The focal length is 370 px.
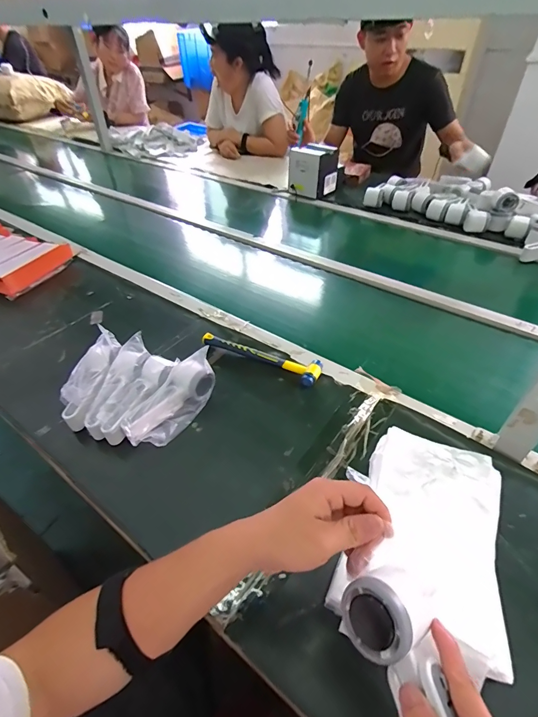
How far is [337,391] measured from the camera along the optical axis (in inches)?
26.05

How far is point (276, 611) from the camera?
426 millimetres

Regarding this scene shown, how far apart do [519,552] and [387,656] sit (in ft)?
0.924

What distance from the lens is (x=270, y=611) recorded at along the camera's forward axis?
0.427 metres

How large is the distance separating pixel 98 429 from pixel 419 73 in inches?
62.67

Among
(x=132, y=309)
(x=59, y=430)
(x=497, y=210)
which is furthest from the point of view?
(x=497, y=210)

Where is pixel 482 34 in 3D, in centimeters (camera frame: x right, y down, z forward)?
(111.6, -169.5, 194.4)

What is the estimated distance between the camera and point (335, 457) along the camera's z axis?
1.827ft

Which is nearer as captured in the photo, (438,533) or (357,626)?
(357,626)

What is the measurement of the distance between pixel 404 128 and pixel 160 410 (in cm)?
151.2

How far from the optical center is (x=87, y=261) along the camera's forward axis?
1.016m

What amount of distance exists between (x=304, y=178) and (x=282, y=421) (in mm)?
986

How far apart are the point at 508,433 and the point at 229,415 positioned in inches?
16.85

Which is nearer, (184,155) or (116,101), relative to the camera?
(184,155)

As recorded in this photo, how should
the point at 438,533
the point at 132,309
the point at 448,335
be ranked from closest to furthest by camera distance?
the point at 438,533 < the point at 448,335 < the point at 132,309

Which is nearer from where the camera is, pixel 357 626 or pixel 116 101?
pixel 357 626

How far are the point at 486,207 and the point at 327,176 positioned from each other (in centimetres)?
51.7

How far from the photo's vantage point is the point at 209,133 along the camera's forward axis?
1.768 metres

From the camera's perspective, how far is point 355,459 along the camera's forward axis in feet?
1.810

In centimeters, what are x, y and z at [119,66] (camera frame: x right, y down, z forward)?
(-81.5, -159.7, 201.0)

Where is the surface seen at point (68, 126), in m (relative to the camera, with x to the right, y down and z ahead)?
(-1.113, -1.286, 2.040)

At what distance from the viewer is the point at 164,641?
0.313m

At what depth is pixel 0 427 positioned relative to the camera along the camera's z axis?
1616 millimetres
